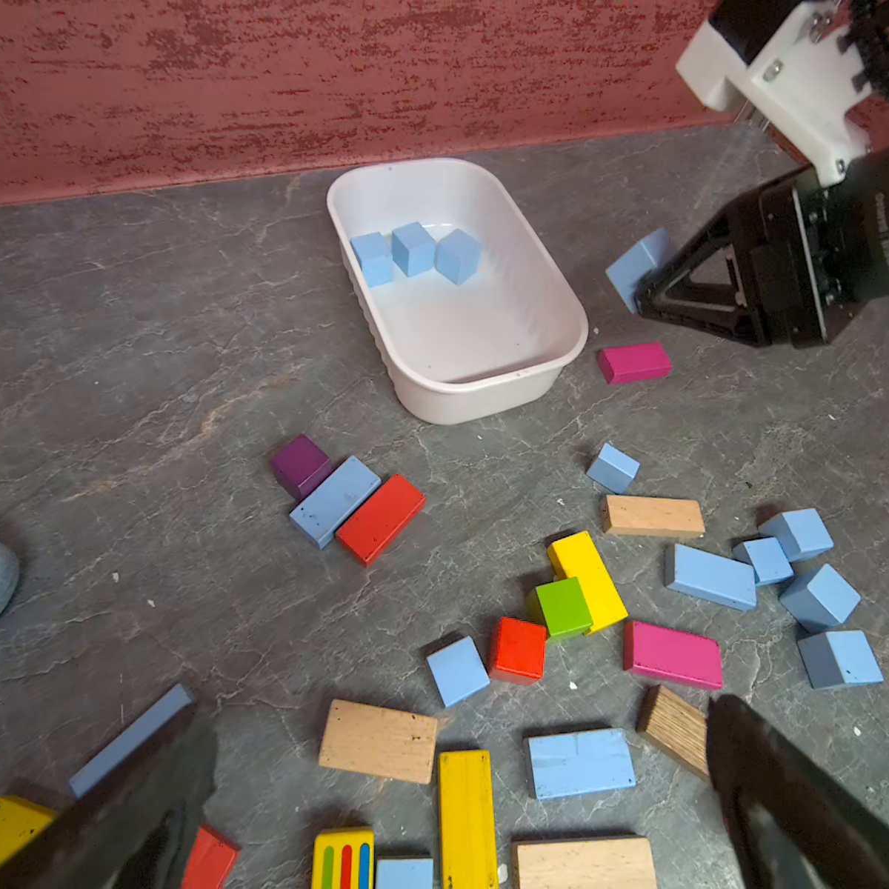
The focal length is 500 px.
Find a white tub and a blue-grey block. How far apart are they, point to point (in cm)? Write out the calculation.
White tub: pixel (478, 344), depth ≈ 45.1 cm
Blue-grey block: pixel (582, 761), depth ≈ 28.9 cm
Gap in the image plane ≈ 26.1 cm
Depth gap = 45.1 − 28.9 = 16.2 cm
Straight-line distance = √(gap in the image plane² + depth gap²) = √(26.1² + 16.2²) = 30.7 cm
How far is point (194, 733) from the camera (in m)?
0.088
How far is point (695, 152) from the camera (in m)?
0.680
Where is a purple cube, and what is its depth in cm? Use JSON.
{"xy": [301, 464], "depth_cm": 34.0}
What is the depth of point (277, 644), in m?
0.310
